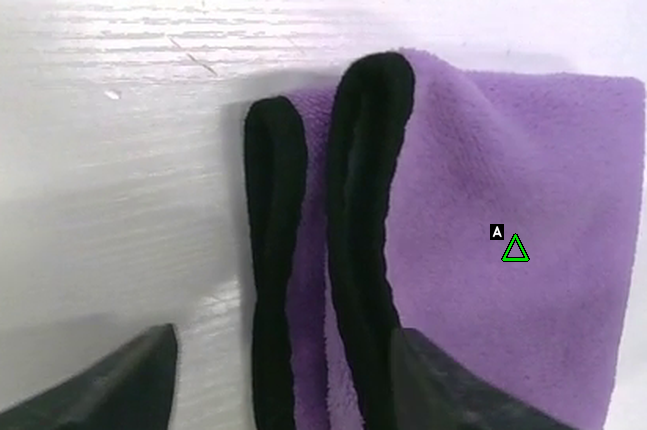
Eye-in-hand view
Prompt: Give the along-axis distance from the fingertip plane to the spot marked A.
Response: 44 millimetres

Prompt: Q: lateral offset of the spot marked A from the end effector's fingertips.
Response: Right: 71 millimetres

